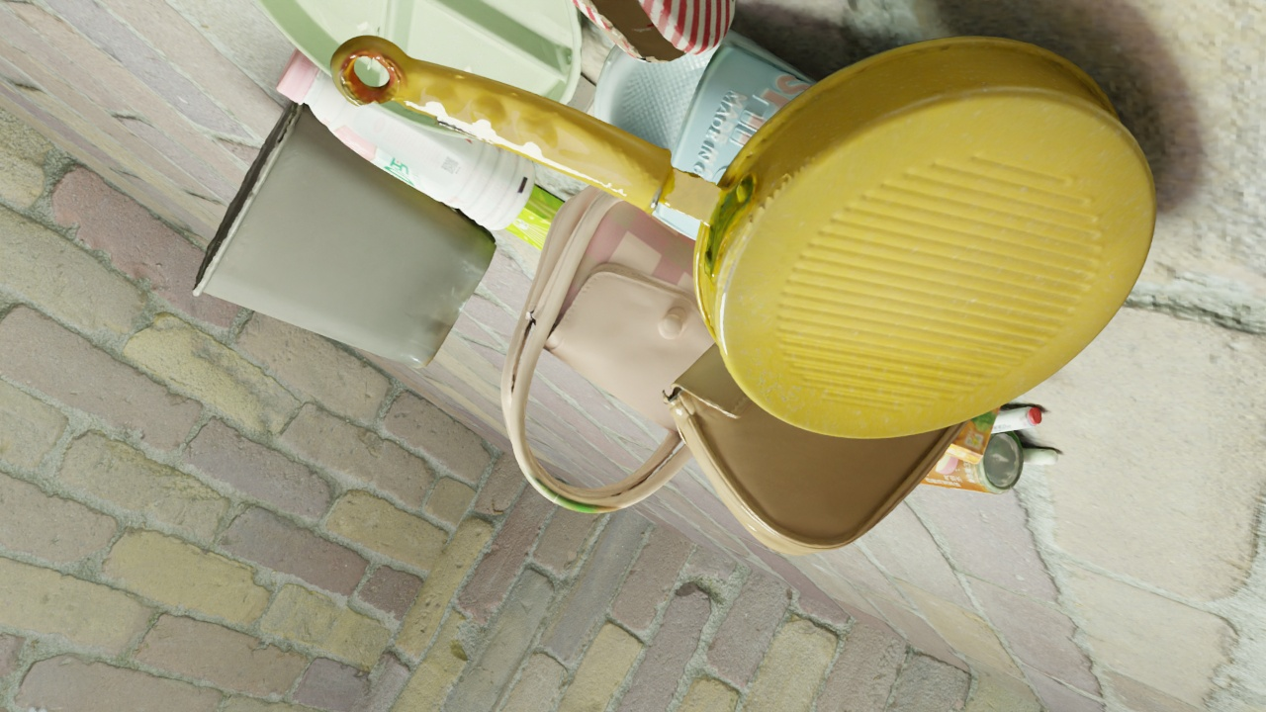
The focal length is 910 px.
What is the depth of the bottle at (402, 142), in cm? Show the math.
Opposite edges: (277, 85), (528, 202)
Actual size ≈ 21.3 cm
Size in pixels = √((528 − 277)² + (202 − 85)²) = 277 px
Depth = focal length × actual size / size in pixels = 910 × 21.3 / 277 = 70.0 cm
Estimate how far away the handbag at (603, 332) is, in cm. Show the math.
Opposite edges: (630, 204), (574, 511)
Actual size ≈ 23.4 cm
Size in pixels = √((630 − 574)² + (511 − 204)²) = 312 px
Depth = focal length × actual size / size in pixels = 910 × 23.4 / 312 = 68.2 cm
